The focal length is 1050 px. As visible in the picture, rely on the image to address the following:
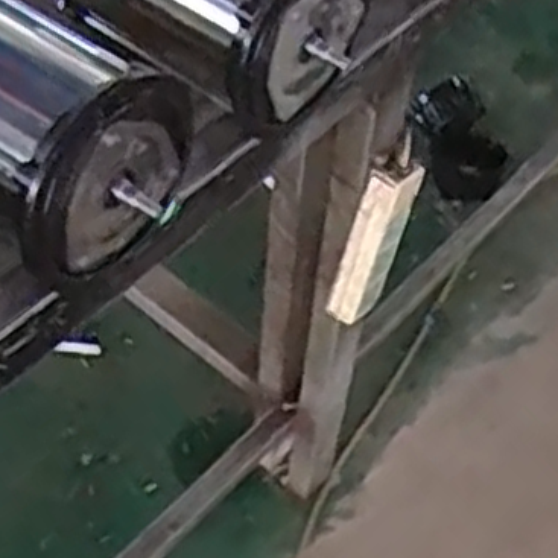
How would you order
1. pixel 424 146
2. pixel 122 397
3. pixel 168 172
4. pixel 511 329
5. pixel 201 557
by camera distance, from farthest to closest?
pixel 424 146 → pixel 511 329 → pixel 122 397 → pixel 201 557 → pixel 168 172

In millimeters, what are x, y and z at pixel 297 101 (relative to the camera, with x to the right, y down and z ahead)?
(13, -125, 741)

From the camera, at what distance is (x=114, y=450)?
1492 millimetres

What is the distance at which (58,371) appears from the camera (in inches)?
61.15

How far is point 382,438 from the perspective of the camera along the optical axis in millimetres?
1531

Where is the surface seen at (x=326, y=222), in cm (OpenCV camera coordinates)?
(4.7, -5.7, 106.4)

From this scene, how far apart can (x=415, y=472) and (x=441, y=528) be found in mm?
91

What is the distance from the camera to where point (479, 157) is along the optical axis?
178.3 centimetres

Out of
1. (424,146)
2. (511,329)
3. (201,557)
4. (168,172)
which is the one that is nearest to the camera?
(168,172)

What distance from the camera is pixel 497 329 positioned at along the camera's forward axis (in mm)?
1699

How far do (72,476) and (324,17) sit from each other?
931 mm

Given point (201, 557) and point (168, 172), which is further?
point (201, 557)

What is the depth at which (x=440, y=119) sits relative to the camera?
6.221 ft

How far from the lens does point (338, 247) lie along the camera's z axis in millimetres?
1072

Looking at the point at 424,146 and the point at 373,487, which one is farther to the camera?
the point at 424,146

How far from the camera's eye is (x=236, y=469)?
127.8 cm

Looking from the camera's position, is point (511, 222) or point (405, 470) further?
point (511, 222)

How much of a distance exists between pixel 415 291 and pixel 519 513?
13.75 inches

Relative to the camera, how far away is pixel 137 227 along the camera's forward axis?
0.671m

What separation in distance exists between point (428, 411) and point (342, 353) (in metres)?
0.426

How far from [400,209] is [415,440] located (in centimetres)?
65.1

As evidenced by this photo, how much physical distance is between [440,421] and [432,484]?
109mm

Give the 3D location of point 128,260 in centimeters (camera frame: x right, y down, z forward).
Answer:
(-9.9, -1.2, 68.8)
